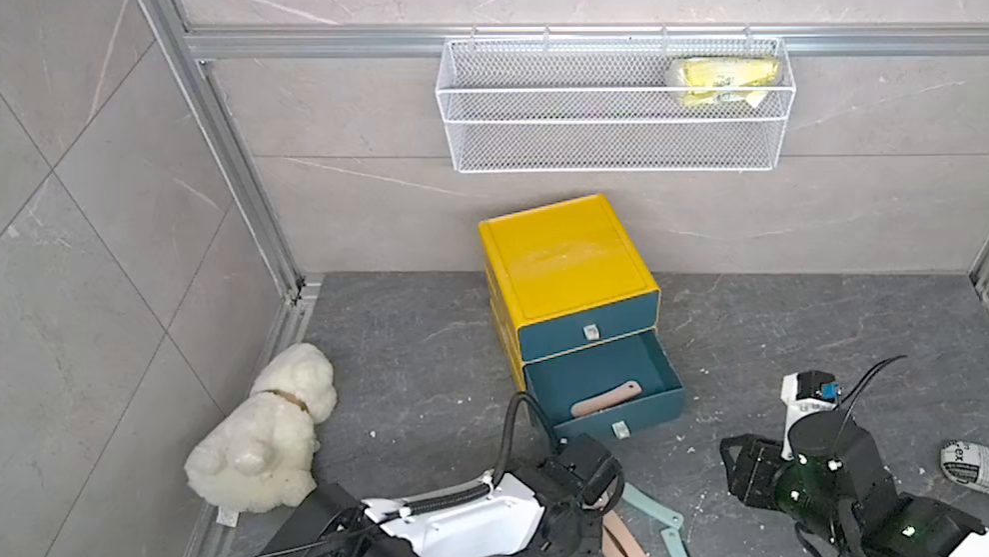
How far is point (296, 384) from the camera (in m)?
0.981
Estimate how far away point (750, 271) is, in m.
1.249
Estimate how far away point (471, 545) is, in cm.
57.6
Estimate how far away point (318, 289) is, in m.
1.233
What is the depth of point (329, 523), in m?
0.489
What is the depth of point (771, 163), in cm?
96.5
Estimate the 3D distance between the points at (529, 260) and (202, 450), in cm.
46.8
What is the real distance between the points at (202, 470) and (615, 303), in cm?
54.3
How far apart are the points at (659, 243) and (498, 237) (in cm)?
35.4
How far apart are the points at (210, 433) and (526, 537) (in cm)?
53.8
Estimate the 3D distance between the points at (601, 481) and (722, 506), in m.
0.273
